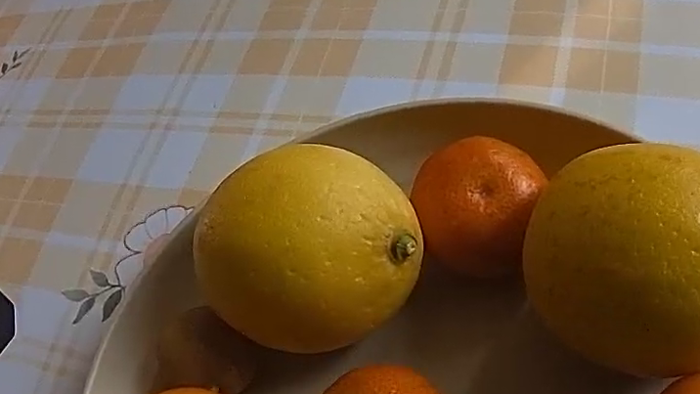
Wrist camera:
In this picture, how far from the camera is the yellow fruit located at (306,237)? A rough figure will do. Don't use digits.
Seventeen centimetres
How far away from the viewer does the bowl sit? A rough figure will do. Don't use digits.
Twenty centimetres
will need to grip the yellow fruit located at (306,237), how wide is it
A rough figure will do. Don't use digits.
Six centimetres
Compute the norm of the vector from the bowl located at (474,334) to the yellow fruit located at (306,237). A rough figure will do. Don't use digits.
Six centimetres
